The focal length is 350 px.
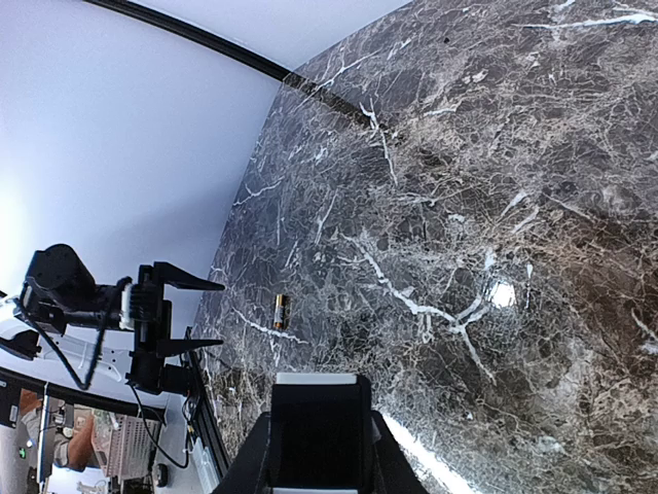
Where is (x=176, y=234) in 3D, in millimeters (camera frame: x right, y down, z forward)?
(-352, -34, 820)

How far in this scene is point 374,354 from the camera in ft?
0.908

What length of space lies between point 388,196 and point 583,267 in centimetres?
19.8

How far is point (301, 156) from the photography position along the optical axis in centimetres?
54.0

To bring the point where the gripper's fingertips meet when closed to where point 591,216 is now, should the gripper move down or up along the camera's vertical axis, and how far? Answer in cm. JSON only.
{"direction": "up", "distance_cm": 6.9}

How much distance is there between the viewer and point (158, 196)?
0.790m

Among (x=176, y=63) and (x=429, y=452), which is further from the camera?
(x=176, y=63)

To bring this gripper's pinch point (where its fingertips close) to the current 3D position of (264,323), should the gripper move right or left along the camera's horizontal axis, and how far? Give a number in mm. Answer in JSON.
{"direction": "left", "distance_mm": 76}

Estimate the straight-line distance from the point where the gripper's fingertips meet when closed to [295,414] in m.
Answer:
0.026

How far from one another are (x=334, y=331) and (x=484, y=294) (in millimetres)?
163

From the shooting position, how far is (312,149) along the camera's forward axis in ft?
1.687

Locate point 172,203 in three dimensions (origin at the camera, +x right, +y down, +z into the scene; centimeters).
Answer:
(-35.9, -10.9, 80.5)

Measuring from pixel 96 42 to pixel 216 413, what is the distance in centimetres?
88.1

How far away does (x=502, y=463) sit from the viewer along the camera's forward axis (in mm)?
155

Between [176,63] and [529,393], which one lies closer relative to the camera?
[529,393]

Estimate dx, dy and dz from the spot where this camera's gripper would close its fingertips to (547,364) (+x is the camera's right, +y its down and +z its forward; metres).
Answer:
(0.123, 0.011, 0.063)

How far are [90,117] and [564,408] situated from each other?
95.2 centimetres

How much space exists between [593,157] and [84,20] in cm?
101.9

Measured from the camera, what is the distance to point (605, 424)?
0.117 metres

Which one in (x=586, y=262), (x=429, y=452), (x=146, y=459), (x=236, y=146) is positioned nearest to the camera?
(x=586, y=262)

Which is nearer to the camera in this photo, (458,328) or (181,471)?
(458,328)

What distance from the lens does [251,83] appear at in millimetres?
848

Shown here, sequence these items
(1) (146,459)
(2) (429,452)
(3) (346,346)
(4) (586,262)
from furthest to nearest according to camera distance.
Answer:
(1) (146,459), (3) (346,346), (2) (429,452), (4) (586,262)

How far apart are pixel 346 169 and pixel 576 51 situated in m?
0.279

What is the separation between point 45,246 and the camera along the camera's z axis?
681mm

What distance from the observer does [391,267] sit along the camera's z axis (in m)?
0.294

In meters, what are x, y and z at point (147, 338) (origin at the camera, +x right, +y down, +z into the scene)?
(-0.194, 0.101, 0.357)
